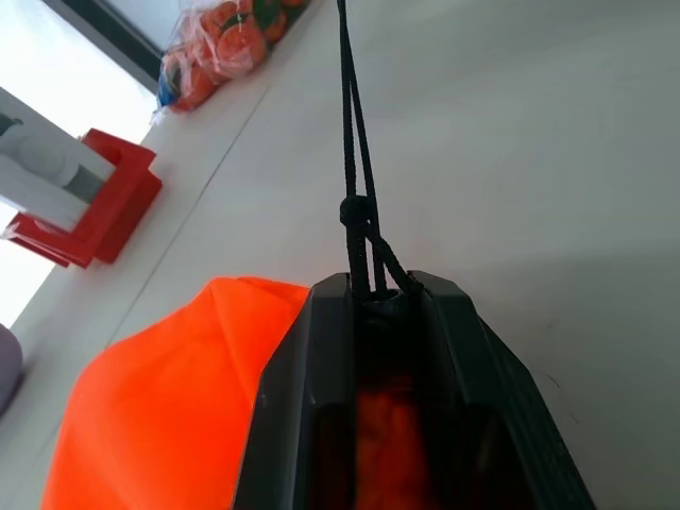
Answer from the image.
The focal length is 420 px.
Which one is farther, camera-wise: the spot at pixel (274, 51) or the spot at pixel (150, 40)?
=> The spot at pixel (150, 40).
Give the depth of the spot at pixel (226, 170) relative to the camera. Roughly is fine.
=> 32 centimetres.
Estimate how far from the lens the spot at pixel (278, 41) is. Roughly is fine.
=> 43 centimetres.
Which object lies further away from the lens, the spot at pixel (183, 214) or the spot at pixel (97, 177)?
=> The spot at pixel (97, 177).
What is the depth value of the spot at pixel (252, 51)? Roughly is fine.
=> 39 centimetres.
